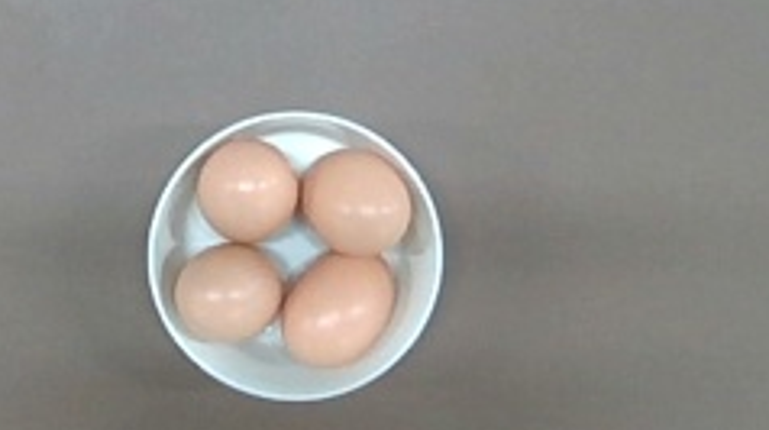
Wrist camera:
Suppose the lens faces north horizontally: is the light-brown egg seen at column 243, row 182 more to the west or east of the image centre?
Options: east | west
west
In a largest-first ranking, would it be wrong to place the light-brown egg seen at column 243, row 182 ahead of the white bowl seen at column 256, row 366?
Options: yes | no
yes
